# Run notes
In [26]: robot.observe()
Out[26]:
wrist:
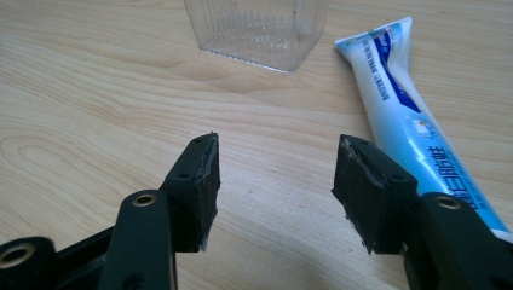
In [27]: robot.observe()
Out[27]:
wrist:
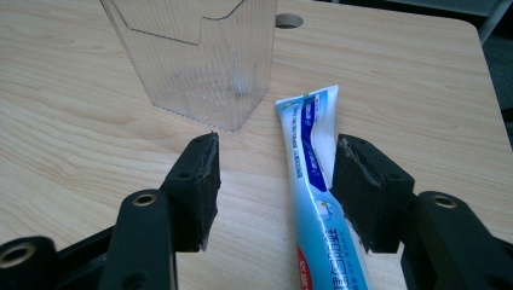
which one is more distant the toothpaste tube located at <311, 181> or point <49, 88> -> point <49, 88>
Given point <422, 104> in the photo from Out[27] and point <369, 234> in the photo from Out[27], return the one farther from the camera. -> point <422, 104> in the photo from Out[27]
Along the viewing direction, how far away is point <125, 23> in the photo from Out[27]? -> approx. 19 centimeters
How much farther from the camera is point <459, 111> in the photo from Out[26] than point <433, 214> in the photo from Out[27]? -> 12 centimeters
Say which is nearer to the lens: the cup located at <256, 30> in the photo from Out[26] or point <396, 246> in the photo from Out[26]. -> point <396, 246> in the photo from Out[26]
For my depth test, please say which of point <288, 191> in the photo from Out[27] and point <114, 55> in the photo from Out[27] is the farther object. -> point <114, 55> in the photo from Out[27]
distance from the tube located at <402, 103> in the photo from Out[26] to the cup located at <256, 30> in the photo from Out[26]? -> approx. 12 centimeters
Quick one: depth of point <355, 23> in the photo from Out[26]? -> approx. 26 centimeters
